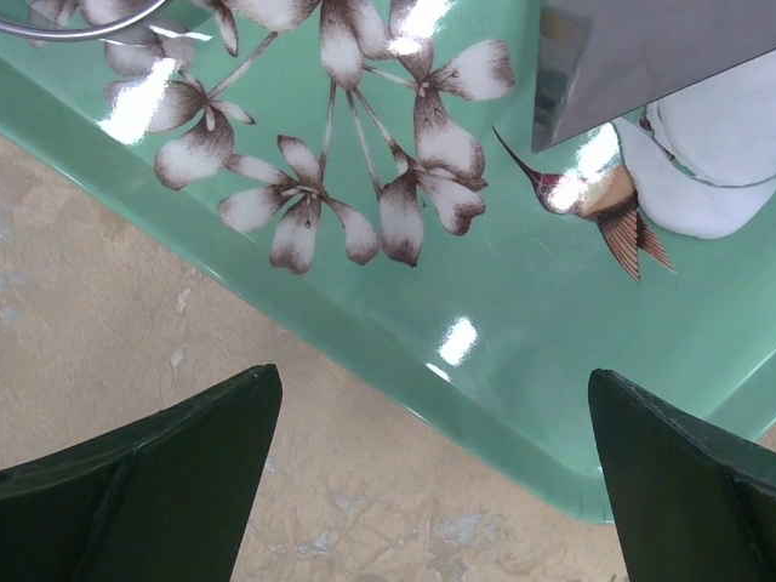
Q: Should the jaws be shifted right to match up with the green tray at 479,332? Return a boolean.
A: True
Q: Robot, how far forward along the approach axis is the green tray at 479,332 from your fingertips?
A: About 38 mm, forward only.
